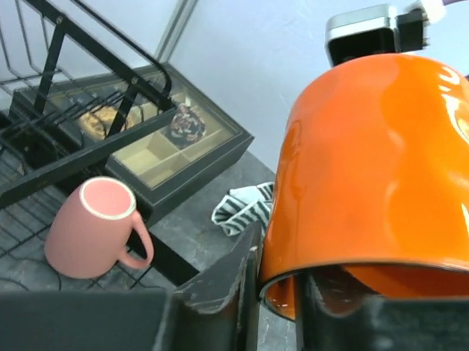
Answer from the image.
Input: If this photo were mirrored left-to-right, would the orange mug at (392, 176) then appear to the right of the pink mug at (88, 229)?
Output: No
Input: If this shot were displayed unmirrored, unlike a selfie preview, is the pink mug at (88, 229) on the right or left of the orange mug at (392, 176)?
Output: Left
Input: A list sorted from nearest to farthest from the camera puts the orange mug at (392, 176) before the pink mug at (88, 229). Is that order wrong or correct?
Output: Correct
